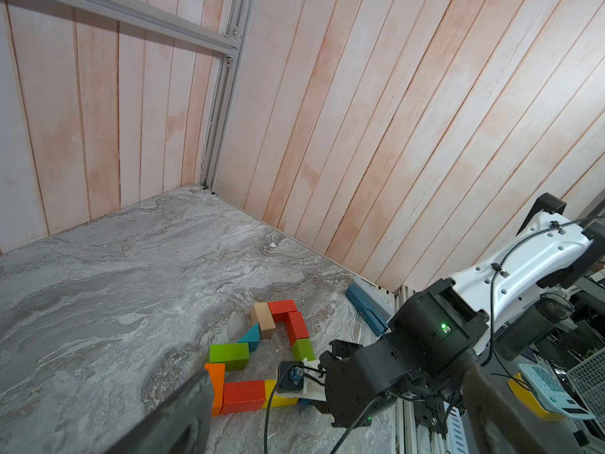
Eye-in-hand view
Q: How far is the green block at (229, 353) from where the fingertips are? Reply in plain English.
A: Distance from the claw tips to the green block at (229, 353) is estimated at 0.381 m.
Q: The red brick at (297, 331) closer than 0.2 m to the fingertips?
A: Nope
